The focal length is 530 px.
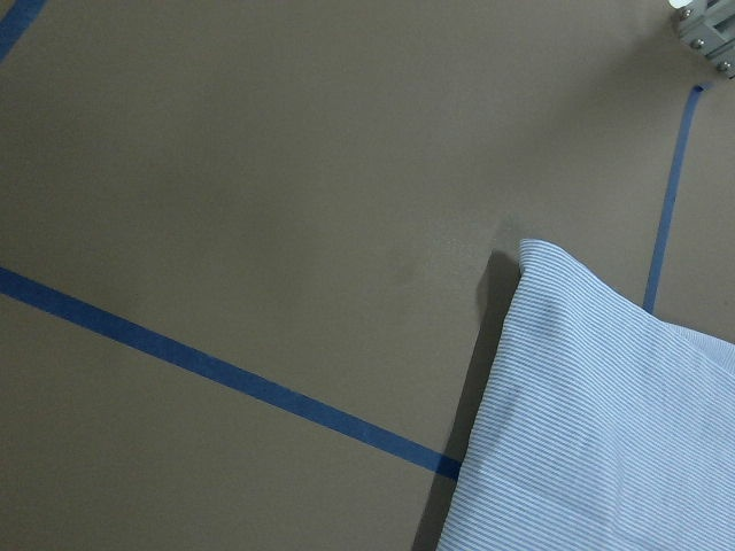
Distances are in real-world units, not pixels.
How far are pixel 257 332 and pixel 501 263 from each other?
6.05 inches

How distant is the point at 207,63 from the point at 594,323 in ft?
0.856

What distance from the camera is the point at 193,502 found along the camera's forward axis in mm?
237

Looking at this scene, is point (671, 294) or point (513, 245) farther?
point (671, 294)

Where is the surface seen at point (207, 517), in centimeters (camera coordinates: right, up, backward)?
(-7.2, -10.6, -23.7)

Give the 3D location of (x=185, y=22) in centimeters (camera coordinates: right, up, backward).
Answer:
(-9.3, 13.1, -27.1)

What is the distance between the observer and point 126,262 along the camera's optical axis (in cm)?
24.1

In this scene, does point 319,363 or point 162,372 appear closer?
point 162,372

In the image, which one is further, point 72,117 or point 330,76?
point 330,76

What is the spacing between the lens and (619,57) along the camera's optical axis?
15.56 inches

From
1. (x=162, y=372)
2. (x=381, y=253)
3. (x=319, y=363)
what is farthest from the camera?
(x=381, y=253)

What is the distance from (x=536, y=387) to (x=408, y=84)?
19.0cm

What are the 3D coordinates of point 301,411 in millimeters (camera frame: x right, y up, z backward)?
(-32, -65, -260)

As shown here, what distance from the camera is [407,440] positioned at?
11.02 inches

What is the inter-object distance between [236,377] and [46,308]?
85 mm

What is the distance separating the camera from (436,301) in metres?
0.301

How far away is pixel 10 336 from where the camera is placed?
0.723 feet

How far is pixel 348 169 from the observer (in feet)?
0.962

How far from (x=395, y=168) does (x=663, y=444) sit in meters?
0.244

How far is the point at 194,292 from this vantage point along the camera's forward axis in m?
0.250

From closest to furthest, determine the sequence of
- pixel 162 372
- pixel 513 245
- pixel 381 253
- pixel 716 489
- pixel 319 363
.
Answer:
pixel 162 372 < pixel 319 363 < pixel 381 253 < pixel 513 245 < pixel 716 489

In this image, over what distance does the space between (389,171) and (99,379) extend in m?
0.181

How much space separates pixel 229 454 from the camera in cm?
24.5
